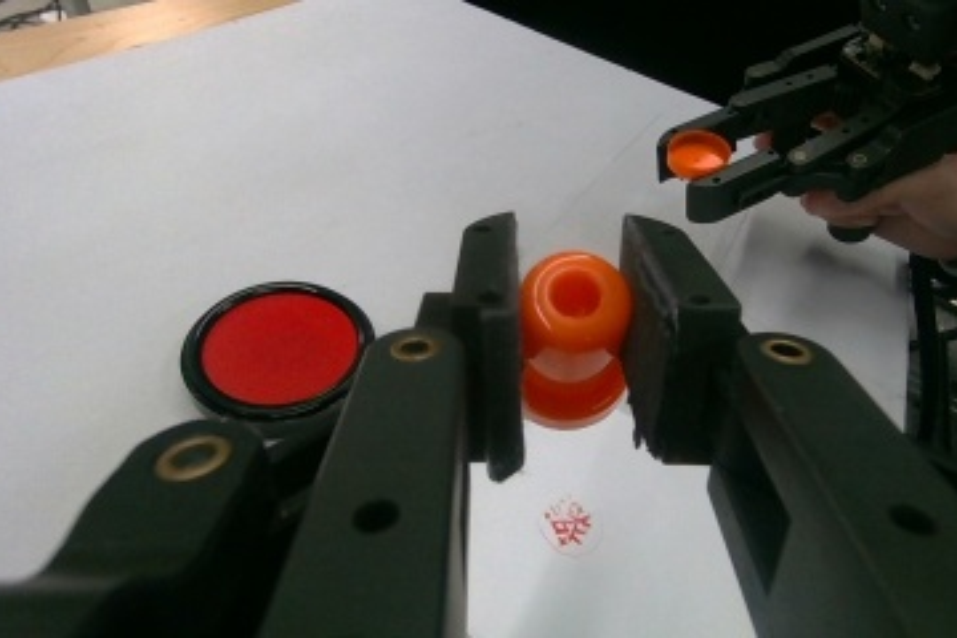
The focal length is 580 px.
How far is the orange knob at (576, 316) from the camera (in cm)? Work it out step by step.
True size ≈ 3.1 cm
Edges: (576, 253), (576, 426)
Size in pixels = 426 − 253 = 173 px
Distance from the camera = focal length × true size ÷ size in pixels = 580 × 3.1 ÷ 173 = 10.4 cm
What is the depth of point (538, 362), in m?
0.101
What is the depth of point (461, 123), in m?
0.381
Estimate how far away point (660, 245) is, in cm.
9.6
